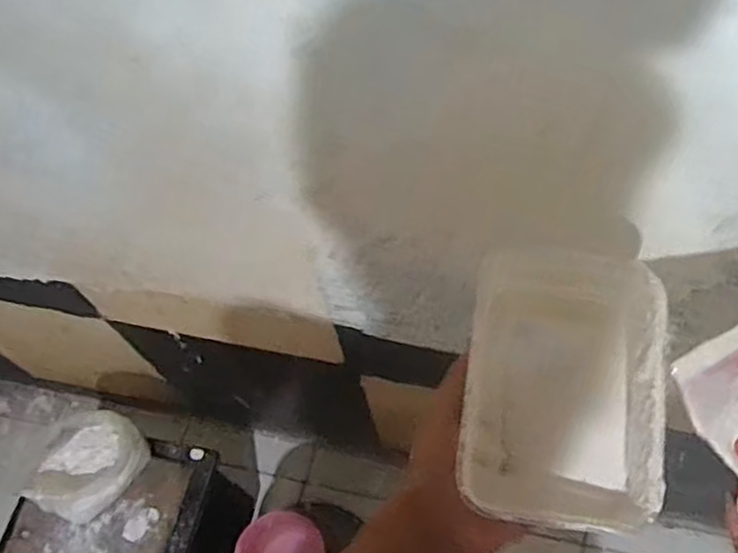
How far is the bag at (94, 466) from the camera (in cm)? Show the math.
Opposite edges: (119, 413), (62, 519)
True size ≈ 18.7 cm
Size in pixels = √((119 − 62)² + (519 − 413)²) = 120 px
Focal length ≈ 690 px
Depth = focal length × true size ÷ size in pixels = 690 × 18.7 ÷ 120 = 107.5 cm
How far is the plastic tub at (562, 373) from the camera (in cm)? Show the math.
Opposite edges: (562, 251), (562, 530)
True size ≈ 17.9 cm
Size in pixels = 530 − 251 = 279 px
Depth = focal length × true size ÷ size in pixels = 690 × 17.9 ÷ 279 = 44.3 cm
